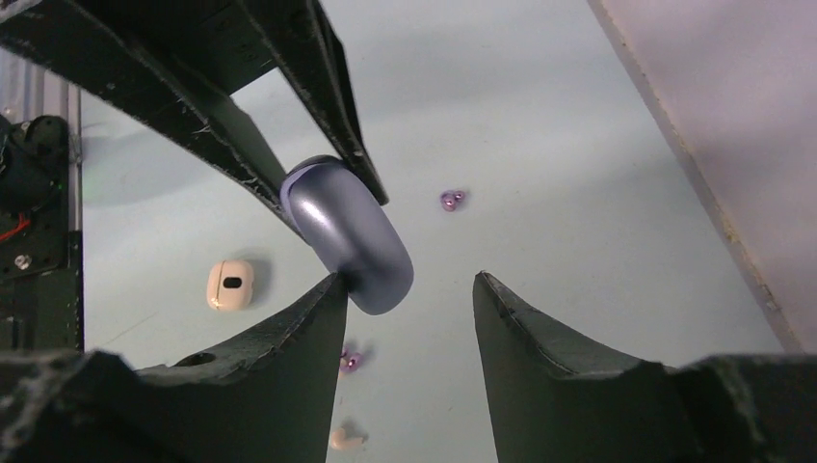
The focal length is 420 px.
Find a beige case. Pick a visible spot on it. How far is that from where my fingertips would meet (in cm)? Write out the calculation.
Where the fingertips would meet: pixel (410, 281), depth ≈ 14.9 cm
Beige case: pixel (230, 275), depth ≈ 42.6 cm
Forward = object depth − fingertip depth = 42.6 − 14.9 = 27.7 cm
Right of the fingertips ≈ -18.6 cm
Down from the fingertips ≈ 2.6 cm
Distance = √(forward² + right² + down²) = √(27.7² + (-18.6)² + 2.6²) = 33.5 cm
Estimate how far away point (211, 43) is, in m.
0.15
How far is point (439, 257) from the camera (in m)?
0.46
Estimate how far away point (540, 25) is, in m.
0.58
